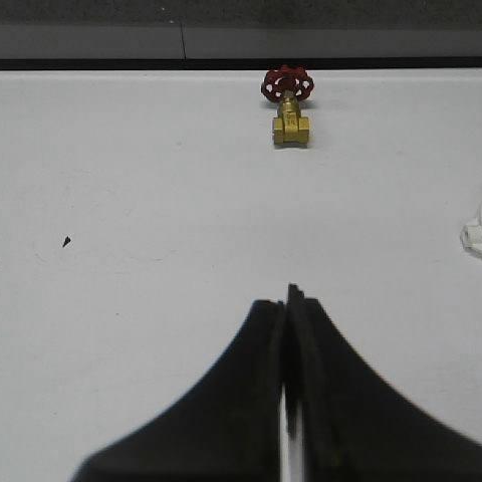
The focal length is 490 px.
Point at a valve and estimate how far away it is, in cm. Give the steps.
Pixel: (286, 85)
Endpoints: (287, 66), (287, 142)
Apparent span = 142 - 66 = 76 px
Real span: about 7.3 cm
Depth = focal length * real span / apparent span = 490 * 7.3 / 76 = 47.1 cm
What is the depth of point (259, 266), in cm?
38.4
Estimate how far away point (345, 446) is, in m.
0.062
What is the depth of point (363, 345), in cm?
34.4
